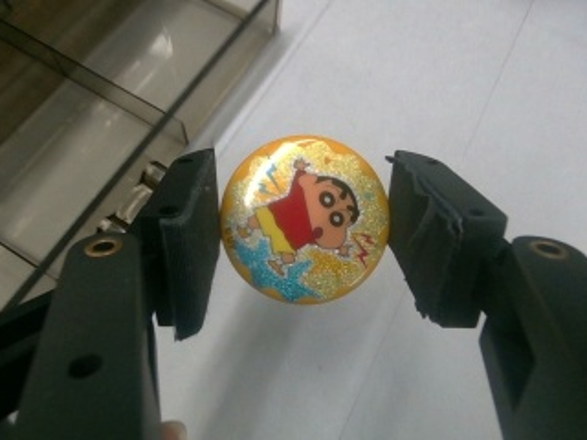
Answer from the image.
<question>Looking at the round cartoon badge at <305, 217>, how wide is it?
[A] 22 mm [B] 88 mm [C] 11 mm [D] 44 mm</question>
<answer>D</answer>
